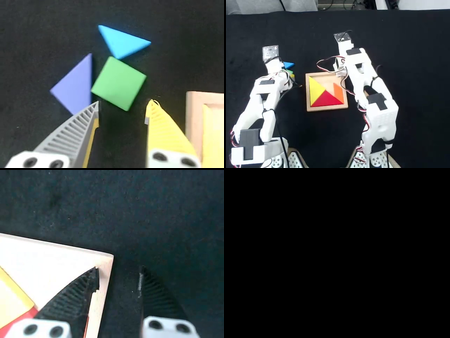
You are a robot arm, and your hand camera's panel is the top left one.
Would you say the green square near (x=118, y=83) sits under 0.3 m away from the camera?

yes

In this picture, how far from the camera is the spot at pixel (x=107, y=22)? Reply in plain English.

From the look of it, the spot at pixel (x=107, y=22) is 0.15 m from the camera.

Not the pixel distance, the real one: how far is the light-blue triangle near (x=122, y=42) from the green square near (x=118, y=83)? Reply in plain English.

Between the light-blue triangle near (x=122, y=42) and the green square near (x=118, y=83), the distance is 0.04 m.

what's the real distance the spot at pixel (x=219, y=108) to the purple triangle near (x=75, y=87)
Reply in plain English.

The spot at pixel (x=219, y=108) and the purple triangle near (x=75, y=87) are 0.12 m apart.

